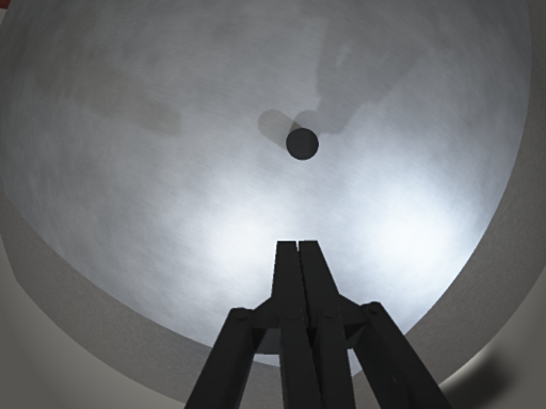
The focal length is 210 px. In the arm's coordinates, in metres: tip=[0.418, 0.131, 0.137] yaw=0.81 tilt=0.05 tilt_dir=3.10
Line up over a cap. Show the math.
Cap: at (302, 144)
Where the gripper would land: (290, 196)
Offset right in the image ≈ 0.008 m
Offset up in the image ≈ 0.050 m
Image right, in the arm's axes = (cos(yaw), sin(yaw)) = (cos(0.81), sin(0.81)) = (0.689, 0.724)
Image up, in the arm's axes = (-sin(yaw), cos(yaw)) = (-0.724, 0.689)
Move = offset right × image right + offset up × image up = 0.008 × (0.689, 0.724) + 0.050 × (-0.724, 0.689) = (-0.031, 0.040) m
Target = tip + move = (0.418, 0.131) + (-0.031, 0.040) = (0.387, 0.171) m
Distance to move = √((-0.031)² + 0.040²) = 0.051 m
Lined up already (within 0.02 m)? 0.051 ≥ 0.02, so no
